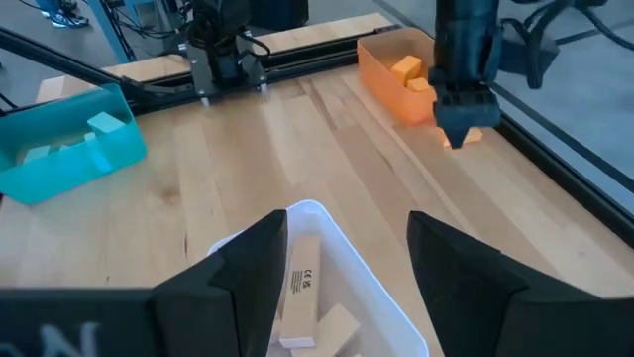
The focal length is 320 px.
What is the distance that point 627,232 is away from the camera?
0.366 meters

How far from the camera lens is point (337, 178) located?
0.449 meters

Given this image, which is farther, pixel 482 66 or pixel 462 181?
pixel 462 181

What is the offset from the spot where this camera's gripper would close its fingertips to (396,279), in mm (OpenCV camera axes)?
(77, 93, 240)

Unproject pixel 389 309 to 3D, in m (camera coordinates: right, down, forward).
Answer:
(0.064, 0.117, 0.281)

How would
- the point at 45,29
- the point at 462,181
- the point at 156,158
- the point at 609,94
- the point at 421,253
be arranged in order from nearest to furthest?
the point at 421,253 < the point at 462,181 < the point at 156,158 < the point at 609,94 < the point at 45,29

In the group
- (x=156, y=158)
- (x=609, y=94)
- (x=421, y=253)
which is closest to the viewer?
(x=421, y=253)

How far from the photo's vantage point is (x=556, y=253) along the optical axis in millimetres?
363

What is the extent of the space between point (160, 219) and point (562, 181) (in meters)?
0.538

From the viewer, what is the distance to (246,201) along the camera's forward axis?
428 millimetres

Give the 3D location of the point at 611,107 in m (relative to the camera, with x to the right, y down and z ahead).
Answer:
(1.851, -0.439, 1.974)

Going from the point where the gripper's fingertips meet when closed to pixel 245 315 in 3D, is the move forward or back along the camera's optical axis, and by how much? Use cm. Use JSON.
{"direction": "back", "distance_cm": 4.4}

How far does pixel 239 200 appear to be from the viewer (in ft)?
1.409

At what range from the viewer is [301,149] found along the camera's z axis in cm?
49.2

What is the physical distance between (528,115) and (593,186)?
6.149ft

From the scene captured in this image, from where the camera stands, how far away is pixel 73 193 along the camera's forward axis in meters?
0.449

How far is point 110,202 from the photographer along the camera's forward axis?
435 mm

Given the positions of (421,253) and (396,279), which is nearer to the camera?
(421,253)

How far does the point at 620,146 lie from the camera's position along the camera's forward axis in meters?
1.747

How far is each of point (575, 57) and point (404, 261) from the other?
2.924 m

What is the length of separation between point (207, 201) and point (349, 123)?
0.839 ft

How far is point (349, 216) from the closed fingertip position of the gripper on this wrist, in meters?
0.300

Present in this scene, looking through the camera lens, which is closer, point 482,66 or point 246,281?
point 246,281

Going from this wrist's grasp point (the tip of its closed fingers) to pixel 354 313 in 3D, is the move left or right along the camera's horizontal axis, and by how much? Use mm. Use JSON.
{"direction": "right", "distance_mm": 27}

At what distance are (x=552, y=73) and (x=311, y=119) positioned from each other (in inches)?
98.04

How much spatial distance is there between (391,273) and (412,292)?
2.9 centimetres

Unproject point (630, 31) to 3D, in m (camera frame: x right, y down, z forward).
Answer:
(2.582, -1.204, 2.600)
